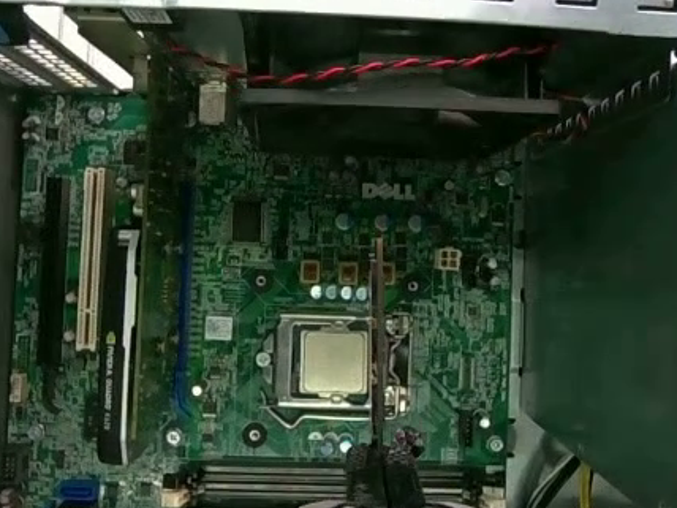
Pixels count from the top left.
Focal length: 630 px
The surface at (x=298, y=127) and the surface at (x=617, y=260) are 121 mm apart.
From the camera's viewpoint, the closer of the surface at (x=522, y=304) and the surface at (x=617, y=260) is the surface at (x=617, y=260).
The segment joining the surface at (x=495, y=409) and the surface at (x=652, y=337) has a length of 131 mm.
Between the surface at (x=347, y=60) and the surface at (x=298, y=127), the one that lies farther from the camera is the surface at (x=298, y=127).
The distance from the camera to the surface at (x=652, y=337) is 197 mm.
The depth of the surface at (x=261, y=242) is 311 mm.
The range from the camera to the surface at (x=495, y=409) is 316 mm.
